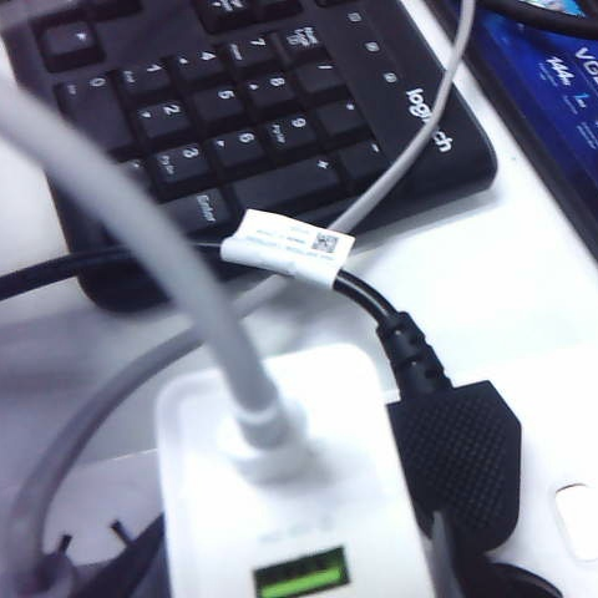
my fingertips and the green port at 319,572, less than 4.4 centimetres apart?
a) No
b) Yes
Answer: b
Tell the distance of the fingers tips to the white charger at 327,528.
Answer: 16 millimetres
